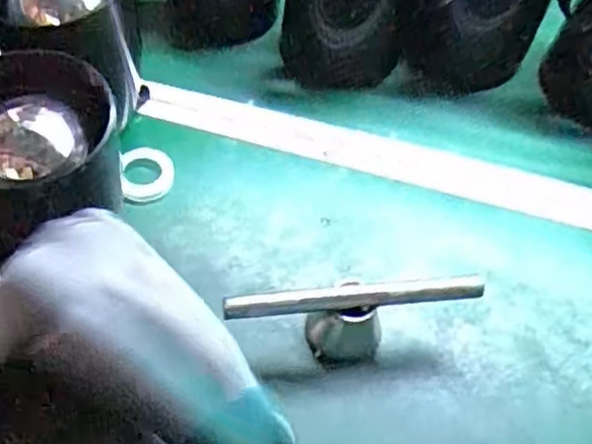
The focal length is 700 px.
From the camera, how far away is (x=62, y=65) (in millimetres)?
490

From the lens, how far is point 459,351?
0.614 metres

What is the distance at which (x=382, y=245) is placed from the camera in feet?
2.178

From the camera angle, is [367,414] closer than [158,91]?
Yes

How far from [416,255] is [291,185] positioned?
0.131 m

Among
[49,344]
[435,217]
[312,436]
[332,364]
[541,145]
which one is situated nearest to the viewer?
[49,344]

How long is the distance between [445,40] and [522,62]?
0.284 ft

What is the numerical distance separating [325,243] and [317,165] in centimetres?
9.5

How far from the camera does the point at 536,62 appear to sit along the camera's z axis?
801mm

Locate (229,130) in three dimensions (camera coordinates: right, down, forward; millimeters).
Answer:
(-69, -92, 718)

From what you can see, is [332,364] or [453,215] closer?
[332,364]

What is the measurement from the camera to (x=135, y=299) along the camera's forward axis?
225mm

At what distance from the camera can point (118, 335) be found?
21.0cm

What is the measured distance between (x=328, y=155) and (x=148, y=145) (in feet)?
0.588

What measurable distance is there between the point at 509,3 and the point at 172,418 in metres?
0.676

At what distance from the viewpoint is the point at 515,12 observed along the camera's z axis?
78.6cm

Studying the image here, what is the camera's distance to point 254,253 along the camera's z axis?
0.642 meters

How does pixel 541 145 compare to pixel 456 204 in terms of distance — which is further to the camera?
pixel 541 145

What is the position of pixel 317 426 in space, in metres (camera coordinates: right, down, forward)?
(0.015, 0.158, 0.548)

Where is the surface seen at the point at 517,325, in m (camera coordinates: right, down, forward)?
(0.182, 0.089, 0.634)

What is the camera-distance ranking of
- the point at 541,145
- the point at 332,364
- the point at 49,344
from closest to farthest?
the point at 49,344 → the point at 332,364 → the point at 541,145

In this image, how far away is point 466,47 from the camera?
800 millimetres

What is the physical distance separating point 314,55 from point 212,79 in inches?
4.52
